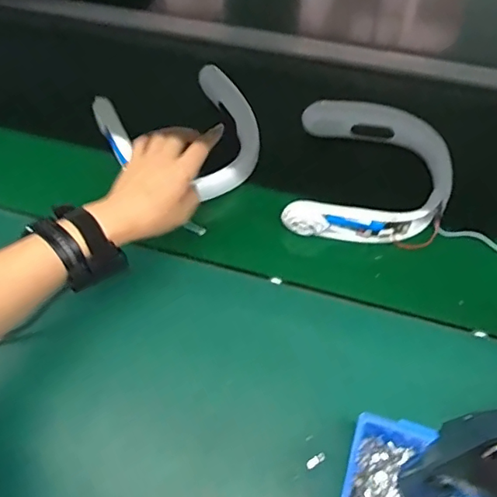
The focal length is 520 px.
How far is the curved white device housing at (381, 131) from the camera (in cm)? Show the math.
Opposite edges: (284, 208), (446, 208)
Real size ≈ 21.2 cm
Apparent size = 446 − 284 = 162 px
Distance = focal length × real size / apparent size = 520 × 21.2 / 162 = 68.0 cm
